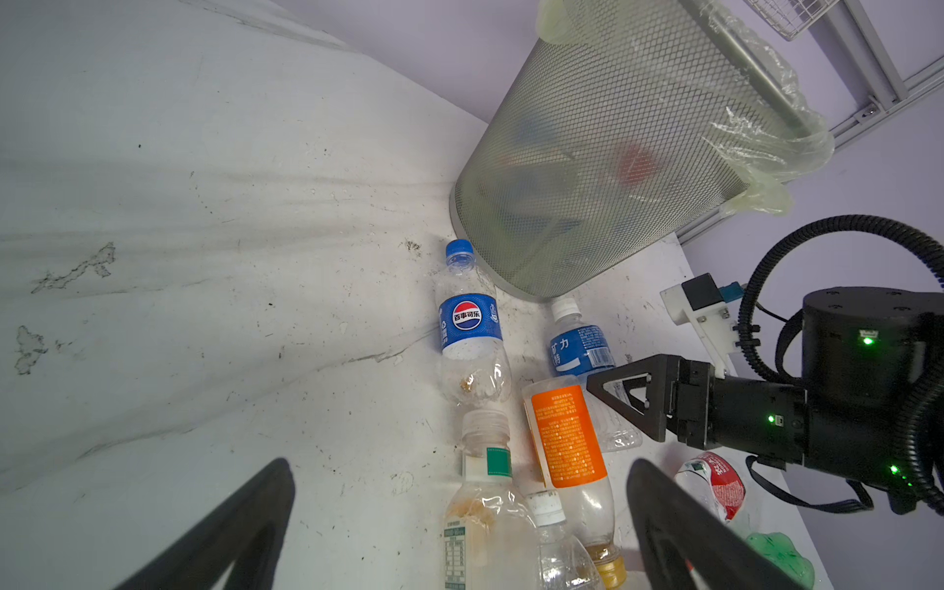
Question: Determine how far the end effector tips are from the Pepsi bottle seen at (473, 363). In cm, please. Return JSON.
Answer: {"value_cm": 18.9}

